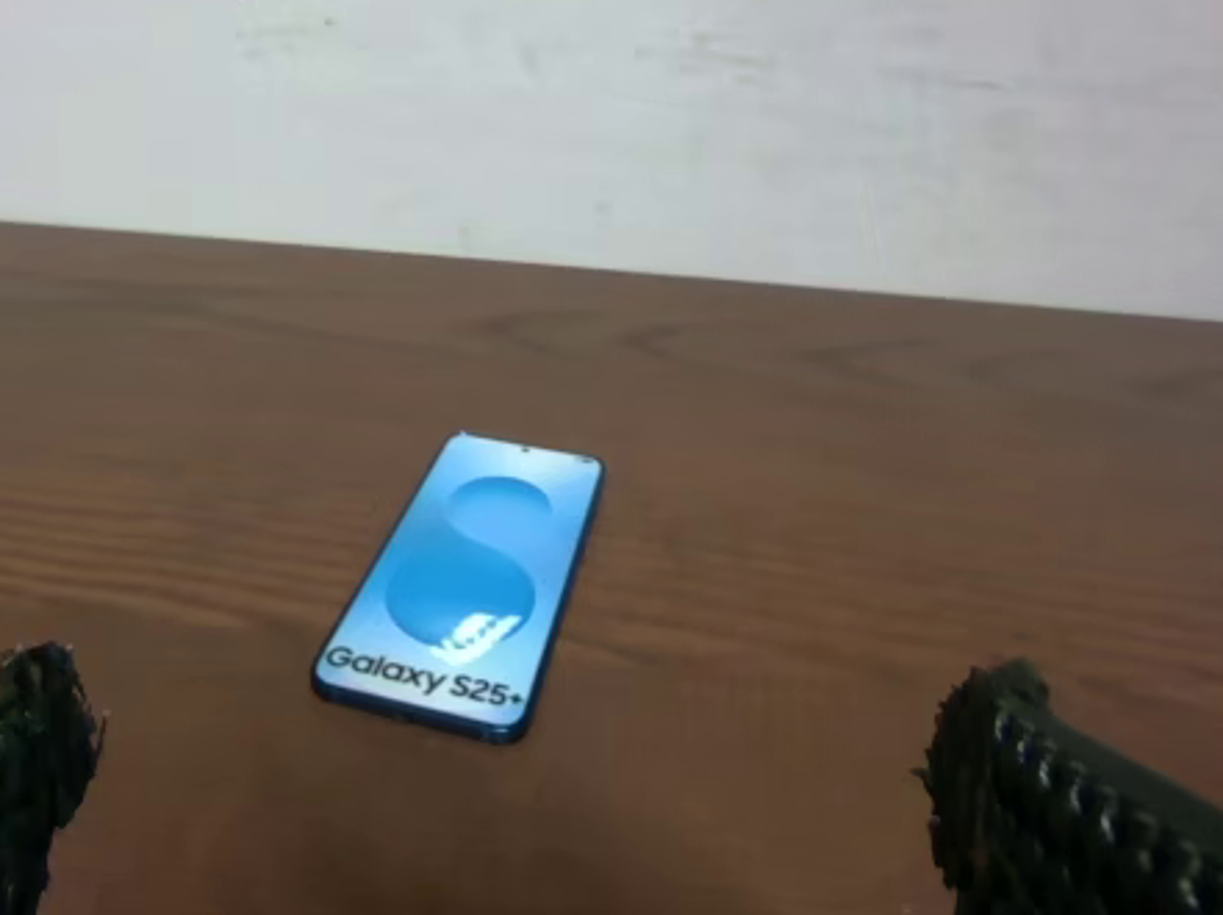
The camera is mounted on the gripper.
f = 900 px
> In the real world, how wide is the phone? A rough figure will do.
That'd be about 7 cm.
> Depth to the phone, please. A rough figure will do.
About 31 cm.
